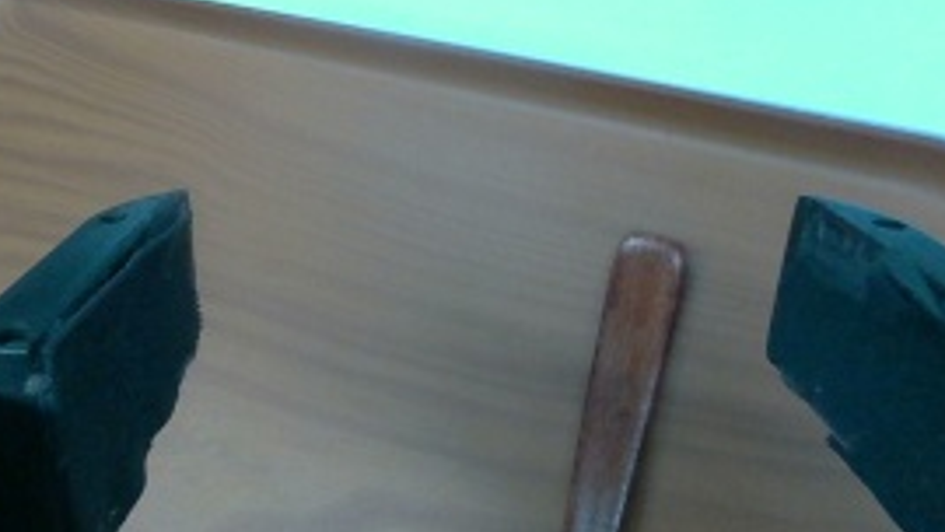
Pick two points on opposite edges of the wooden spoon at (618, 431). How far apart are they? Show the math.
Actual span ~ 1.3 cm
Edge pixels: (583, 424), (641, 436)
Span in the image = sqrt((641 - 583)**2 + (436 - 424)**2) = 59 px
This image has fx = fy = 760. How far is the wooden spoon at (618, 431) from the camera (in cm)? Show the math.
Depth = focal length * actual span / span in the image = 760 * 1.3 / 59 = 16.7 cm
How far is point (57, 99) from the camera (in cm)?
27.2
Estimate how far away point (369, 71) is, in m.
0.235
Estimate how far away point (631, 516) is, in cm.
16.1
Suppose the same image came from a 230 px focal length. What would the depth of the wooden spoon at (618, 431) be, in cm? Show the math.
Depth = focal length * actual span / span in the image = 230 * 1.3 / 59 = 5.1 cm
